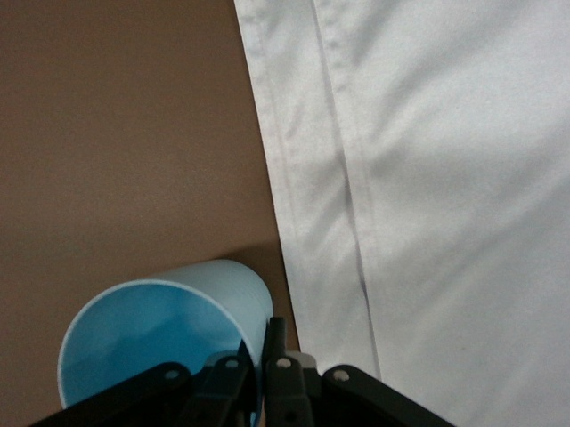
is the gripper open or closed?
closed, or nearly so

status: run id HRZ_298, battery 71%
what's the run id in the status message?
the run id is HRZ_298.

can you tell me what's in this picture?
a black gripper is at the edge of a light blue cup lying on its side on a brown surface, with a white cloth to the right.

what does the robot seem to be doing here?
it seems to be picking up or moving a light blue cup.

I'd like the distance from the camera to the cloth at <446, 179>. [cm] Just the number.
19.1

